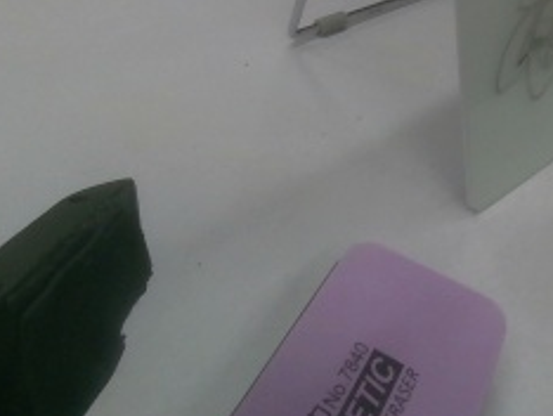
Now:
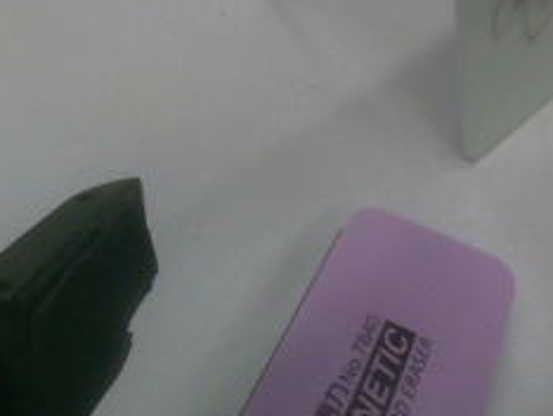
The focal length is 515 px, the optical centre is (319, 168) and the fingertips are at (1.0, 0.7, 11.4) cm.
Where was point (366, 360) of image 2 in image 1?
[351, 386]
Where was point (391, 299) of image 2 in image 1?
[381, 329]
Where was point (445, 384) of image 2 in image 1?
out of view
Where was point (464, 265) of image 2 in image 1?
[456, 303]
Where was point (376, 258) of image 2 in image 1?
[369, 289]
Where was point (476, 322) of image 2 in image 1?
[464, 358]
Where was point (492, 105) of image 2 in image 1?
[495, 158]
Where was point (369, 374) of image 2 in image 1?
[353, 400]
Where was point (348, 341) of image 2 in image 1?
[335, 366]
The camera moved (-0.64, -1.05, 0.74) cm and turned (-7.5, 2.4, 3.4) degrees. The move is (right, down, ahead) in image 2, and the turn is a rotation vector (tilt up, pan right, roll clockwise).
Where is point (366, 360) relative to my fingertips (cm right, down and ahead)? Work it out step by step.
Match in image 1: (351, 386)
Lens distortion: small
Corrected for the turn = (351, 386) rotated by (7.5, -2.4, -3.4) degrees = (339, 308)
Disparity in y = 308 - 360 = -52 px
Pixels from centre = 308 - 168 = 140 px
Depth = (focal length · move down - pixels from centre · move ahead) / disparity = (515 · (-1.05) - 140 · 0.74) / (-52) = (-540.75 - 103.6) / (-52) = -644.35 / (-52) = 12.4 cm
Right of the camera = (x - centre x) · depth / focal length = (366 - 319) · 12.4 / 515 = 1.1 cm
Down from the camera = (y - centre y) · depth / focal length = (360 - 168) · 12.4 / 515 = 4.6 cm
From the fingertips = (right, down, depth) - fingertips = (1.1, 4.6, 12.4) - (1.0, 0.7, 11.4) = (0.1, 3.9, 1.0) cm
Between the fingers? no
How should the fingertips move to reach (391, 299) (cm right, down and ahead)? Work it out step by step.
Match in image 1: (381, 329)
Lens distortion: small
Corrected for the turn = (381, 329) rotated by (7.5, -2.4, -3.4) degrees = (365, 254)
Disparity in y = 254 - 299 = -45 px
Pixels from centre = 254 - 168 = 86 px
Depth = (focal length · move down - pixels from centre · move ahead) / disparity = (515 · (-1.05) - 86 · 0.74) / (-45) = (-540.75 - 63.64) / (-45) = -604.39 / (-45) = 13.4 cm
Right of the camera = (x - centre x) · depth / focal length = (391 - 319) · 13.4 / 515 = 1.9 cm
Down from the camera = (y - centre y) · depth / focal length = (299 - 168) · 13.4 / 515 = 3.4 cm
From the fingertips = (right, down, depth) - fingertips = (1.9, 3.4, 13.4) - (1.0, 0.7, 11.4) = (0.9, 2.7, 2.0) cm
Between the fingers? no
